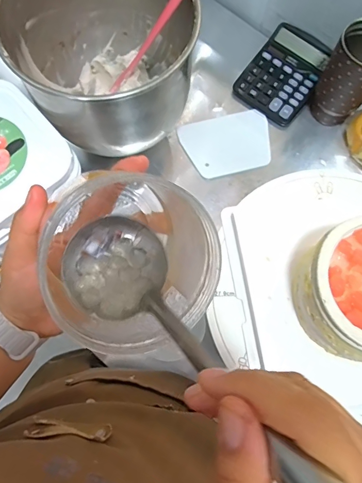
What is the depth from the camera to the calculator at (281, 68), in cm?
63.5
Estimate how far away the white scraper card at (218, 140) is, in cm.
61.7
